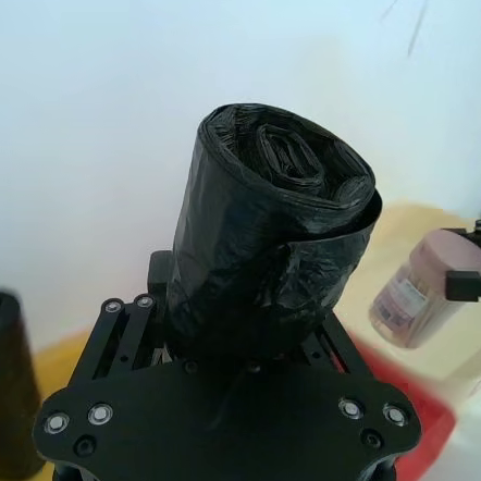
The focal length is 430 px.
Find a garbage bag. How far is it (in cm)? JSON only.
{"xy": [282, 204], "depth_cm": 9.1}
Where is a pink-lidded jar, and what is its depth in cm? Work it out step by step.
Pixel: (410, 308)
Edges: (381, 334), (471, 243)
Apparent span = sqrt((471 - 381)^2 + (334 - 243)^2) = 128 px
Physical span: about 8.2 cm
Depth = focal length * physical span / apparent span = 430 * 8.2 / 128 = 27.5 cm
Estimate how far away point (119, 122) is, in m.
0.34
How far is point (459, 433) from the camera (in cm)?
44.4
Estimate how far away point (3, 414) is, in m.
0.33
